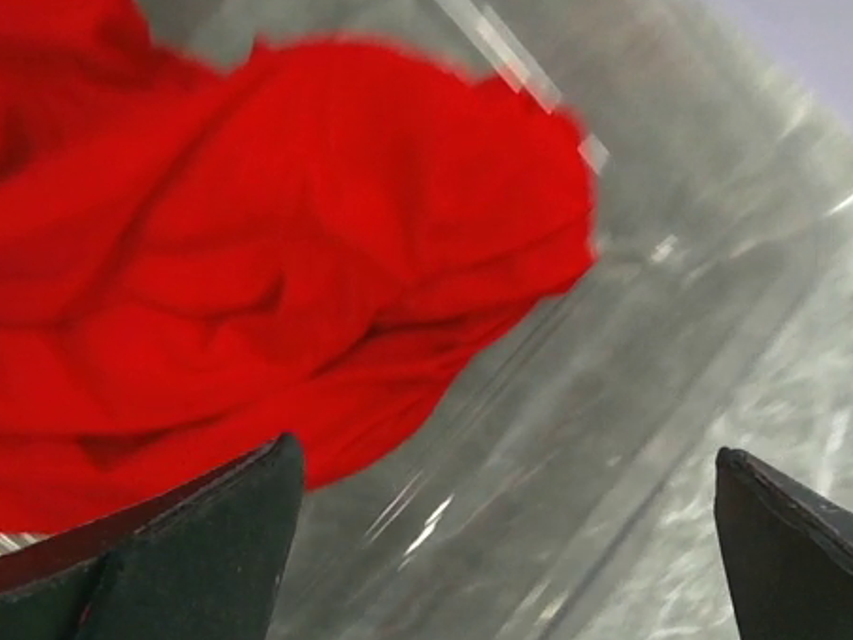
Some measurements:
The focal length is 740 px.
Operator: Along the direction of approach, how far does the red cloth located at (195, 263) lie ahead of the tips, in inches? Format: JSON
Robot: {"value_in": 5.2}
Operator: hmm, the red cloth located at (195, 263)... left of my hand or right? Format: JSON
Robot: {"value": "left"}
